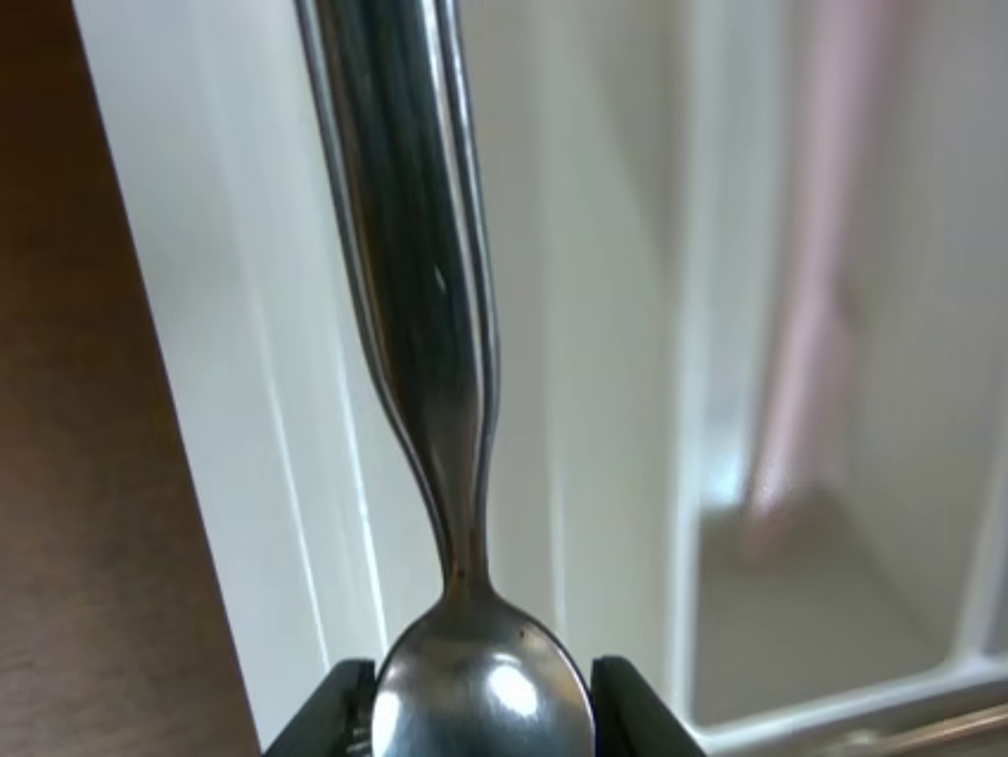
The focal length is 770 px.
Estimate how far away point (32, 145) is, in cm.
15.1
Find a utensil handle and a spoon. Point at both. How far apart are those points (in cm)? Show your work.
Utensil handle: at (380, 41), depth ≈ 7.5 cm
Spoon: at (480, 710), depth ≈ 8.5 cm
Gap in the image plane ≈ 7.0 cm
Depth gap = 8.5 − 7.5 = 1.0 cm
Distance = √(gap in the image plane² + depth gap²) = √(7.0² + 1.0²) = 7.1 cm
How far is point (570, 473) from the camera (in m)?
0.203
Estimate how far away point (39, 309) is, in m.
0.162
